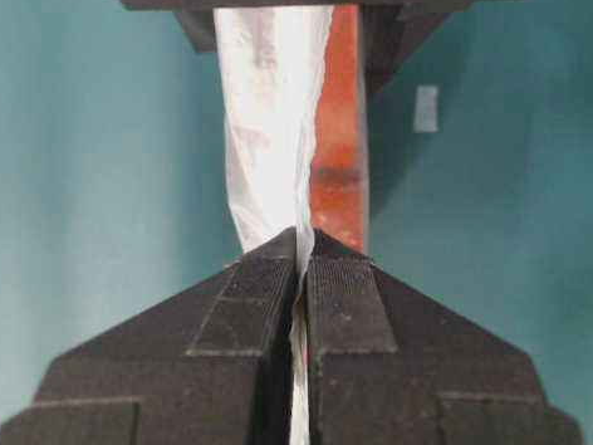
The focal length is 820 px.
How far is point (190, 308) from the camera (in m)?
0.10
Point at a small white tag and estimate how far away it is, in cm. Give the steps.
Location: (425, 122)
Endpoints: (425, 86), (425, 132)
Span in the image = 132 - 86 = 46 px
True span ≈ 1.9 cm
Depth = focal length * true span / span in the image = 820 * 1.9 / 46 = 33.9 cm
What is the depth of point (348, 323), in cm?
9.5
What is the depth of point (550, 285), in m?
0.36
